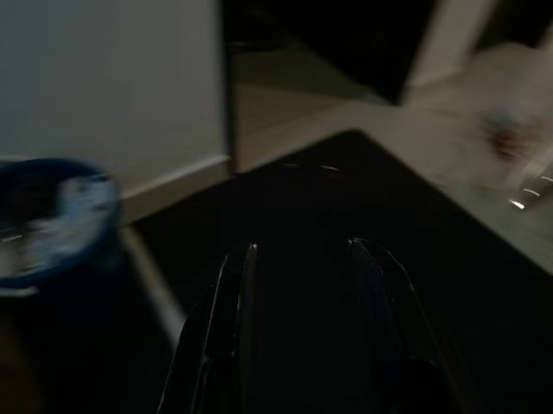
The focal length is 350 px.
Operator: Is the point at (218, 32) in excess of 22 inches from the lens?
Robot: yes
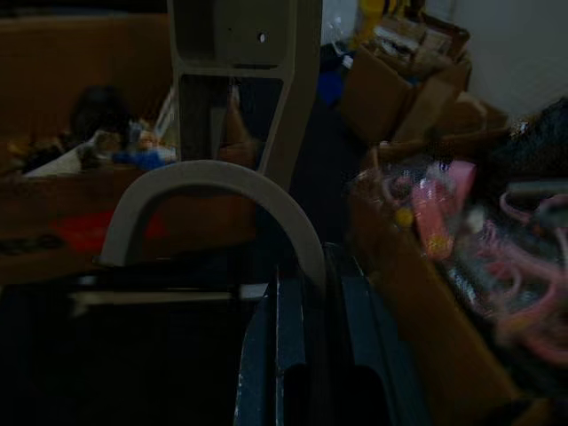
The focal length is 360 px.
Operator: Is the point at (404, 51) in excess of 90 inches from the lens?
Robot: no
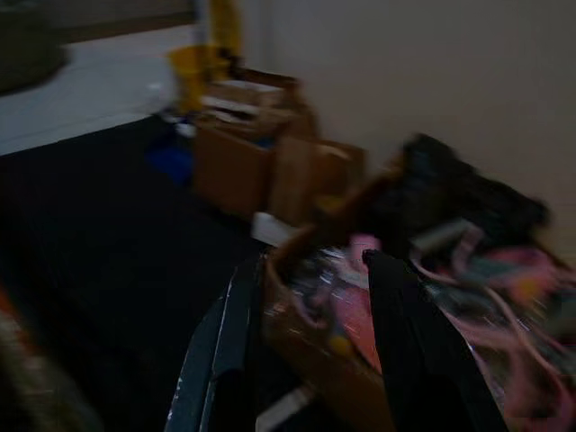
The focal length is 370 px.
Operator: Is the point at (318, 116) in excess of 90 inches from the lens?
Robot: no
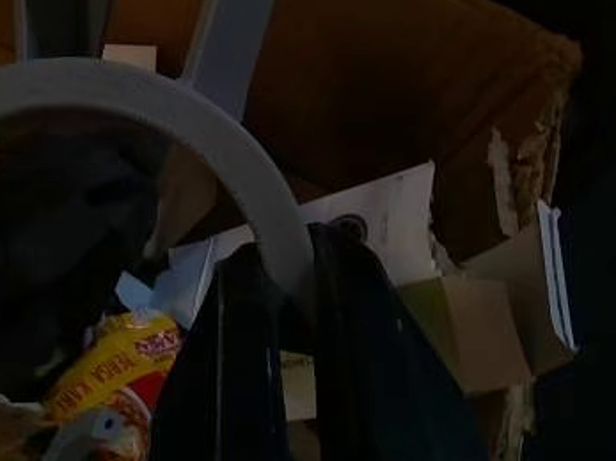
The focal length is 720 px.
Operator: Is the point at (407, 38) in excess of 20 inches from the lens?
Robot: no
